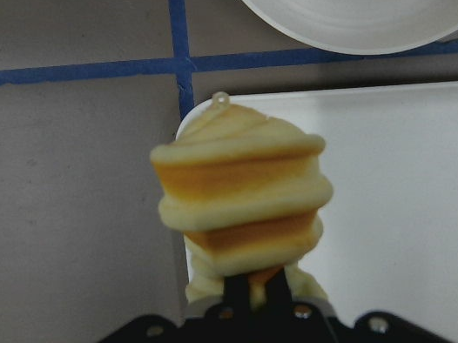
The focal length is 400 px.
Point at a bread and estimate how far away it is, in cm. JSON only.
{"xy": [246, 188], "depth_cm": 13.3}
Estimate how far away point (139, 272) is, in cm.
30.3
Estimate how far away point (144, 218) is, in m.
0.291
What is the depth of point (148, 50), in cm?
25.8
